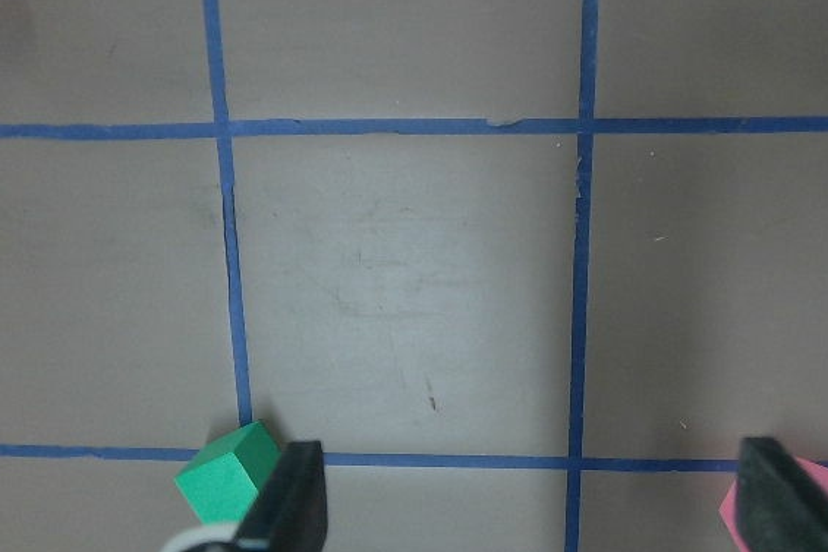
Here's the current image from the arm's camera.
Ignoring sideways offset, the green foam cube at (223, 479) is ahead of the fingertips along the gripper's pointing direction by 10.4 inches.
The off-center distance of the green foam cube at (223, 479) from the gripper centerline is 7.4 inches to the left.
